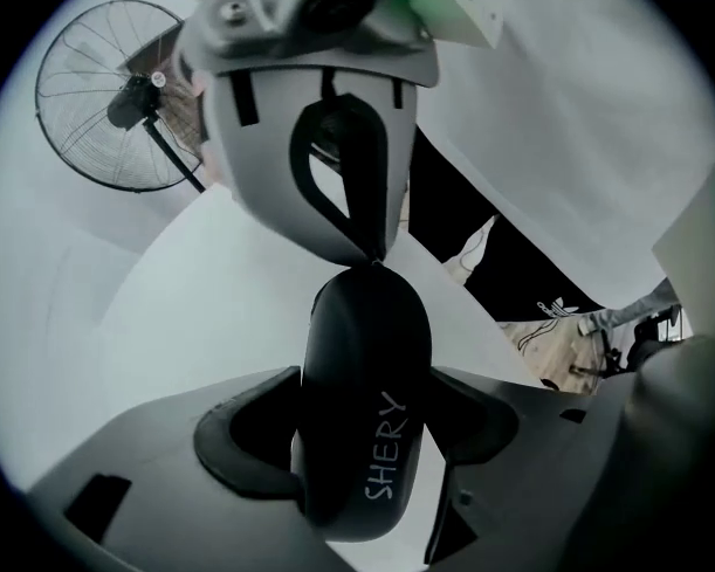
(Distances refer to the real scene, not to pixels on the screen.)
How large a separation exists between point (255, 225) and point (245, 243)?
24 mm

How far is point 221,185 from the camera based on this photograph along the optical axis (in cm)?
21.9

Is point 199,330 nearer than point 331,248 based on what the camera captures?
No

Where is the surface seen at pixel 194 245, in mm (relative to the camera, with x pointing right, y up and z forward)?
(-214, 53, 182)

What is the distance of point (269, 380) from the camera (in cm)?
8.4

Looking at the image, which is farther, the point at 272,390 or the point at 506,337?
the point at 506,337

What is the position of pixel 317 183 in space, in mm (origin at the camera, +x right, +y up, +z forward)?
(-46, 119, 184)

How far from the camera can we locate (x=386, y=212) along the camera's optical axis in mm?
95

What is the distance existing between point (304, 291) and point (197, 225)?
21.2cm

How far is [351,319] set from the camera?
96 millimetres

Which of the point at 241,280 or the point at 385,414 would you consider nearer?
the point at 385,414

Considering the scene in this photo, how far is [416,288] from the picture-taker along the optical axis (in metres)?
0.134

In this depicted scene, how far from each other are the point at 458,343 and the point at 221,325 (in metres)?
0.204

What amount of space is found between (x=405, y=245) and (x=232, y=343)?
0.177 metres

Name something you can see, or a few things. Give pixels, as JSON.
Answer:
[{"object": "black glasses case", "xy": [359, 381]}]

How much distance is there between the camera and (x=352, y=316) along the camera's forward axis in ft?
0.318

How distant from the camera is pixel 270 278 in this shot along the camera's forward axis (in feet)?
0.500

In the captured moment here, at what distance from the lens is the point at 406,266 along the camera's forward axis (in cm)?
14.1
